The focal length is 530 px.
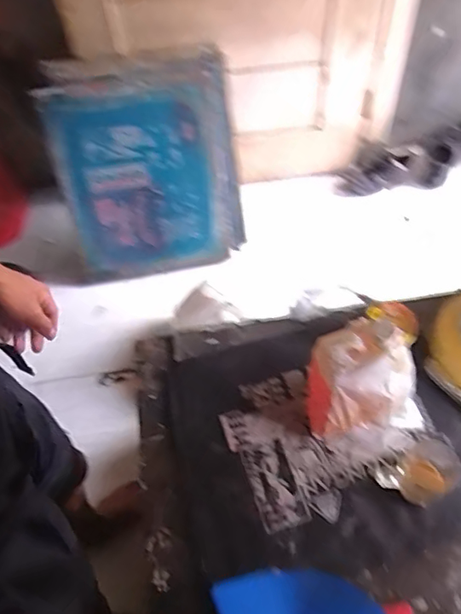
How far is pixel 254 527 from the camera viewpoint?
695mm

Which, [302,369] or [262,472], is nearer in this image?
[262,472]

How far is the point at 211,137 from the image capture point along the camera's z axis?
151.8 centimetres

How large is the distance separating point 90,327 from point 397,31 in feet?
4.022

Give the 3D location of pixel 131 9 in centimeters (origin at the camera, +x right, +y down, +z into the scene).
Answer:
(-24.2, -73.4, 140.9)

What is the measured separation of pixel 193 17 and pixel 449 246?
1.126 meters

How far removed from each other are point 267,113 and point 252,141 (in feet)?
0.321

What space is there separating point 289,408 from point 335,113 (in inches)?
48.65

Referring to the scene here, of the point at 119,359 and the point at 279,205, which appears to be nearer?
the point at 119,359

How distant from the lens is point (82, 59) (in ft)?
4.675

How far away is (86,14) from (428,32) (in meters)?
1.009

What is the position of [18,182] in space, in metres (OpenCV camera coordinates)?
(-0.678, -0.390, 1.799)

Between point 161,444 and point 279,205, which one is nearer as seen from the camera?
point 161,444

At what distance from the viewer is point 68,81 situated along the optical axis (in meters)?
1.403

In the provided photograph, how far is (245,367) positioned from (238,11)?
1.001 metres

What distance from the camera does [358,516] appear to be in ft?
2.269

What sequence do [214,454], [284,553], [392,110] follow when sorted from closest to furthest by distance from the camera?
[284,553], [214,454], [392,110]

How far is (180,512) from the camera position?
2.344ft

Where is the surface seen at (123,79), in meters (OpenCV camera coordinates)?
(-0.270, -0.574, 1.433)

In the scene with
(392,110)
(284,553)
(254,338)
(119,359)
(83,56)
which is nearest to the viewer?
(284,553)

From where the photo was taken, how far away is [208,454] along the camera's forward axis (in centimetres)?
75.8

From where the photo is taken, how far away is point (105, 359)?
1.564 metres

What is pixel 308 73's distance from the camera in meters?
1.597
